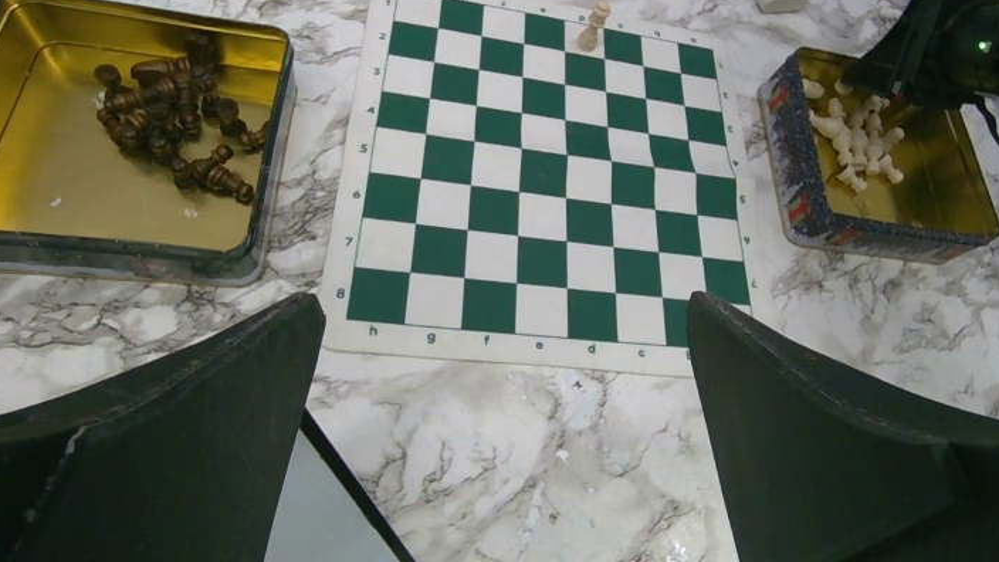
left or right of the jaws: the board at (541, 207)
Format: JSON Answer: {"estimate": "right"}
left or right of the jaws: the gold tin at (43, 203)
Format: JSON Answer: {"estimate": "left"}
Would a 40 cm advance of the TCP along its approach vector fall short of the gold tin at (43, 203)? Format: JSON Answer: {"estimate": false}
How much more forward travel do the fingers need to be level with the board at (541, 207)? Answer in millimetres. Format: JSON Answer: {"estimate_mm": 230}
